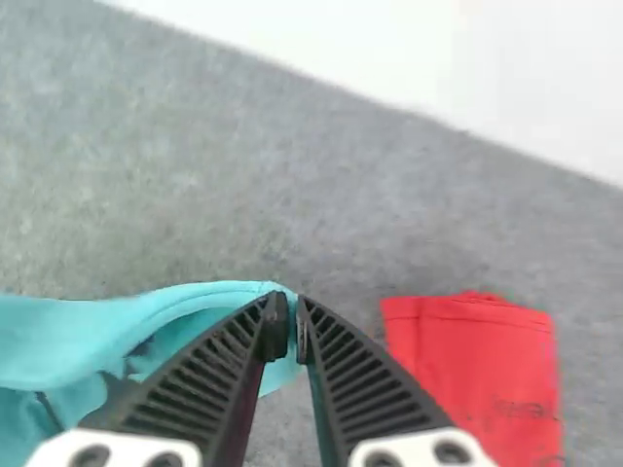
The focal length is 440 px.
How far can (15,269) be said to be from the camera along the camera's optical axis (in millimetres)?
339

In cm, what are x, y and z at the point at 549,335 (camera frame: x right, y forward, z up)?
(19.3, 37.2, -8.5)

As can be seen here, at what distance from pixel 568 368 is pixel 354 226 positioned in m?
0.23

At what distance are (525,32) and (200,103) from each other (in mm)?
298

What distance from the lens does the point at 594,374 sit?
402 mm

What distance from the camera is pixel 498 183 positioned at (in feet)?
1.51

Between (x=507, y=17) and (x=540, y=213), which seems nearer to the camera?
(x=507, y=17)

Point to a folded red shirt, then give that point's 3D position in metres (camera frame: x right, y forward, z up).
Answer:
(467,364), at (0.116, 0.347, -0.103)

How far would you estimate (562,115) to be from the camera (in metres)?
0.44

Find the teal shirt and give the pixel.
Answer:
(89, 337)

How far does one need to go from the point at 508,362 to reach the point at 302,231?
203 millimetres

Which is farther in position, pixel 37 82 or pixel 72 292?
pixel 37 82

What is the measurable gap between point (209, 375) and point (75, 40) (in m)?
0.45

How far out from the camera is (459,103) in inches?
18.10

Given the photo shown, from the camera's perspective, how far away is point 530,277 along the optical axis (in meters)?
0.43

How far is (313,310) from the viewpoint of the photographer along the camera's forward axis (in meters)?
0.13

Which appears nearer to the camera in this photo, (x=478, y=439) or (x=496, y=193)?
(x=478, y=439)

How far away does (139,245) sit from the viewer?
36.4 cm

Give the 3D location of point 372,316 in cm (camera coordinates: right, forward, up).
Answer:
(4.5, 38.2, -7.2)
